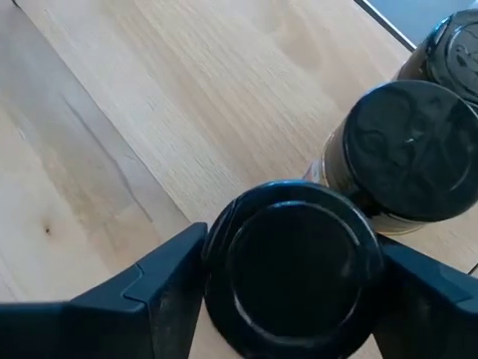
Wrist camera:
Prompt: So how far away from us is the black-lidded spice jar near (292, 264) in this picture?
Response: Approximately 8.0 cm.

